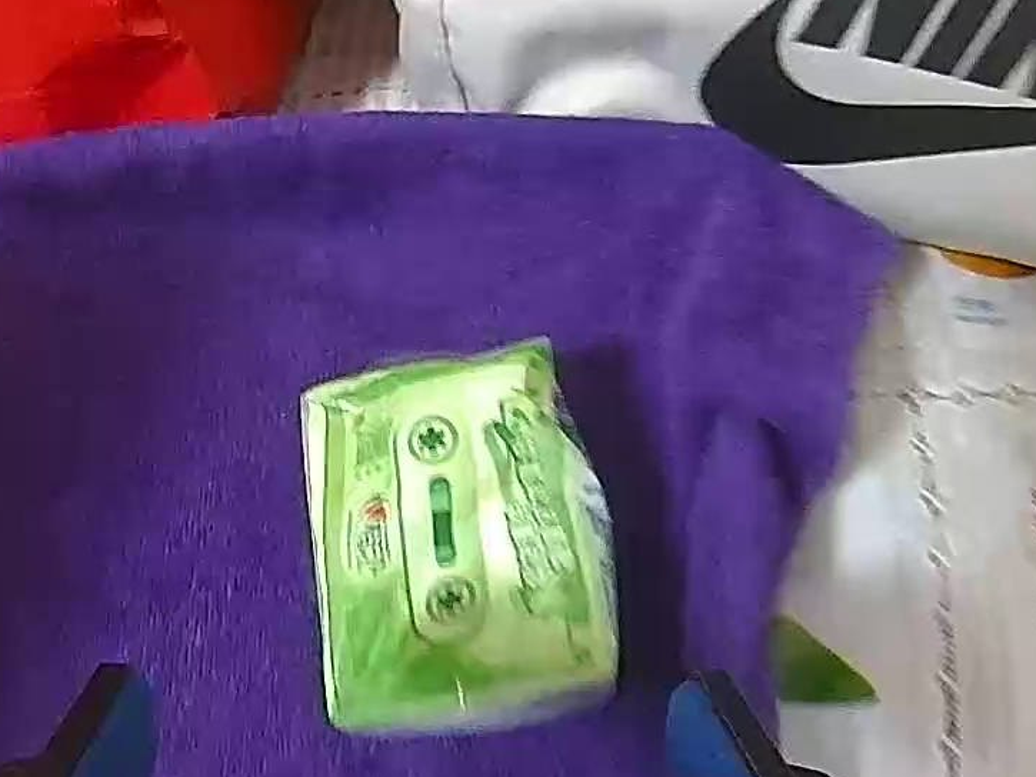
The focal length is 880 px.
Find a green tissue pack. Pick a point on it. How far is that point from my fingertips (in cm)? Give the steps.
Where the fingertips would meet: at (416, 696), depth ≈ 12.9 cm
Green tissue pack: at (459, 509), depth ≈ 16.8 cm
Ahead = object depth − fingertip depth = 16.8 − 12.9 = 3.9 cm
Right of the fingertips ≈ 0.8 cm
Down from the fingertips ≈ -2.6 cm
Total distance = √(ahead² + right² + down²) = √(3.9² + 0.8² + (-2.6)²) = 4.8 cm
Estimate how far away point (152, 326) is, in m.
0.236
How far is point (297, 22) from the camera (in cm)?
27.8
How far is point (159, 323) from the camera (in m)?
0.236
